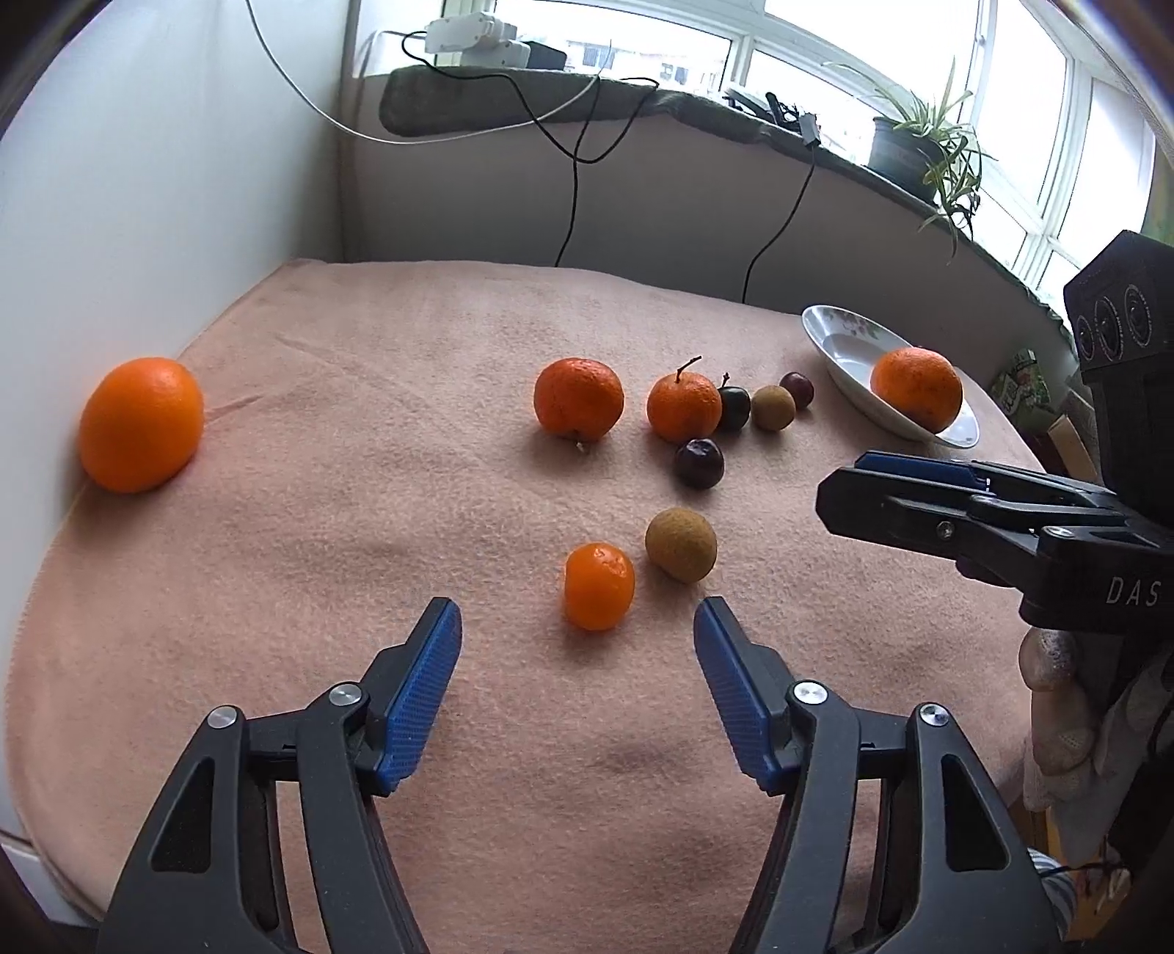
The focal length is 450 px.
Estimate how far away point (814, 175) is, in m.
0.40
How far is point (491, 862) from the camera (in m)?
0.09
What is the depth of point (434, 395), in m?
0.22
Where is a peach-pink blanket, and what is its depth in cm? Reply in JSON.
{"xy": [308, 558], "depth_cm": 14.4}
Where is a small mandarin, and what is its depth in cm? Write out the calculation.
Position in the image: (598, 585)
Opposite edges: (599, 542), (599, 632)
Size in the image = 632 - 542 = 90 px
Physical size: about 2.9 cm
Distance from the camera = focal length * physical size / size in the image = 450 * 2.9 / 90 = 14.5 cm
